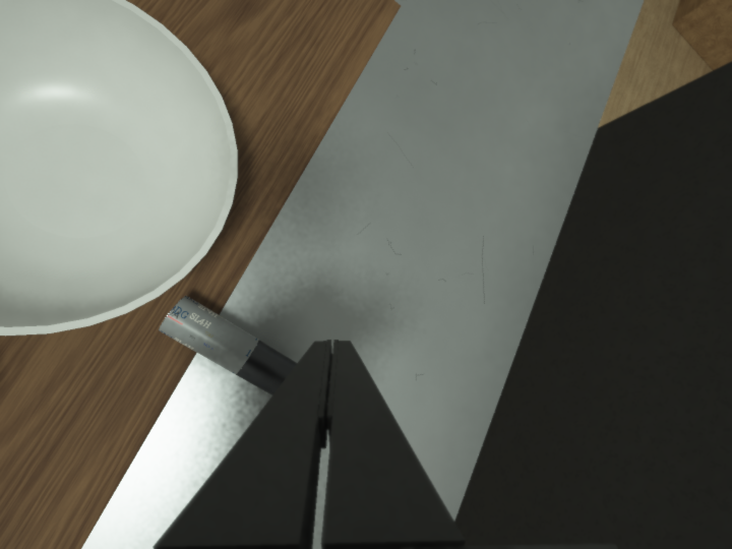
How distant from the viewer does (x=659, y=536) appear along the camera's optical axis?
0.319 meters

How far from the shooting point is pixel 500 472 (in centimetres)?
49.1

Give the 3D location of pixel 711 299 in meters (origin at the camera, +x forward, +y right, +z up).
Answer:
(0.380, 0.367, -0.026)

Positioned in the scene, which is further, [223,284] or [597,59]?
[597,59]

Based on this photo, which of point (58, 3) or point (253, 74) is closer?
point (58, 3)

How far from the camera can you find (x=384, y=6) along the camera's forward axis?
25.4 cm

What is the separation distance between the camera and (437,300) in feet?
0.812

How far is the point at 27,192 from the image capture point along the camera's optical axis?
0.169 metres

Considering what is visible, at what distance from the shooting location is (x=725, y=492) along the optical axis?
0.298 meters

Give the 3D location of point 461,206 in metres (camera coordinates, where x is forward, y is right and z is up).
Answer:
(0.262, 0.069, 0.049)

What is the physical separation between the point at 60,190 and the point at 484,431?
287mm

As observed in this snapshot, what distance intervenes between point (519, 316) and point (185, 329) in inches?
8.88

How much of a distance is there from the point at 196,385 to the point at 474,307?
0.605 ft

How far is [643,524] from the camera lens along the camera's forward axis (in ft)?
1.093

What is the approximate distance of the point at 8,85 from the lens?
166mm

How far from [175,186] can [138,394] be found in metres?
0.109

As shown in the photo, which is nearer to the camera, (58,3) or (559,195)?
(58,3)
